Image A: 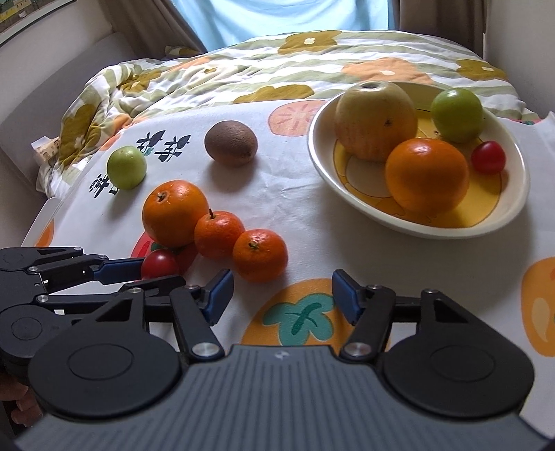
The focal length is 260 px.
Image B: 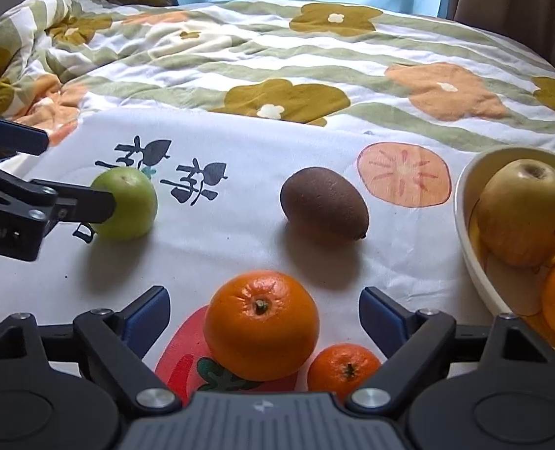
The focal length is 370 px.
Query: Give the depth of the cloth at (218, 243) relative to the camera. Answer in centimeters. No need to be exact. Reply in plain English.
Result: The cloth at (218, 243) sits 25cm from the camera.
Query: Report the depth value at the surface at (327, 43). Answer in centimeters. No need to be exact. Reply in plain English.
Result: From where the picture was taken, the surface at (327, 43) is about 88cm away.
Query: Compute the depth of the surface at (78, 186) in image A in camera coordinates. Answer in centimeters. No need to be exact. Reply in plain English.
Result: From where the picture was taken, the surface at (78, 186) in image A is about 32cm away.
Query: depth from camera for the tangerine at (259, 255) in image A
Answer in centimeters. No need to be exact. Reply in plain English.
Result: The tangerine at (259, 255) in image A has a depth from the camera of 16cm.
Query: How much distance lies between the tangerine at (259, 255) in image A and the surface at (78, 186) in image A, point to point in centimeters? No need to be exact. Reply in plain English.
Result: The actual distance between the tangerine at (259, 255) in image A and the surface at (78, 186) in image A is close to 36cm.
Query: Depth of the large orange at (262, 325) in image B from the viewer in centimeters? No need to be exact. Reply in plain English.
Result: The large orange at (262, 325) in image B lies at roughly 16cm from the camera.
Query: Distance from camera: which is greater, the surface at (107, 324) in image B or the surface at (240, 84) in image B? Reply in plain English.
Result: From the camera's viewpoint, the farther of the surface at (107, 324) in image B and the surface at (240, 84) in image B is the surface at (240, 84) in image B.
